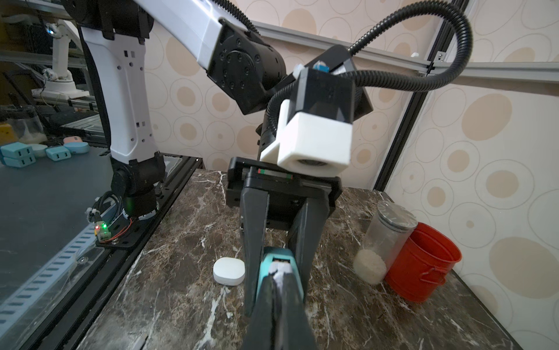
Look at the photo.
**If this photo were mirrored left to right, would the jar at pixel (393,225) end up on the left half?**
yes

**After exchanging the two side halves of this picture, would the right half contain the jar?**
no

